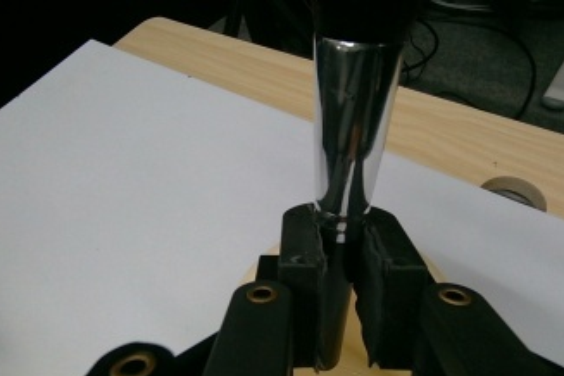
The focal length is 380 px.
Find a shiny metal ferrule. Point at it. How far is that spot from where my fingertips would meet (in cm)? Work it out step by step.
Where the fingertips would meet: pixel (327, 228), depth ≈ 11.2 cm
Shiny metal ferrule: pixel (357, 66), depth ≈ 6.7 cm
Ahead = object depth − fingertip depth = 6.7 − 11.2 = -4.5 cm
Right of the fingertips ≈ 0.2 cm
Down from the fingertips ≈ -3.2 cm
Straight-line distance = √(ahead² + right² + down²) = √((-4.5)² + 0.2² + (-3.2)²) = 5.5 cm
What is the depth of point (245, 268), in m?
0.281
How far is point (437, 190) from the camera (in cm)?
28.7
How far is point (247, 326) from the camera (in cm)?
6.2
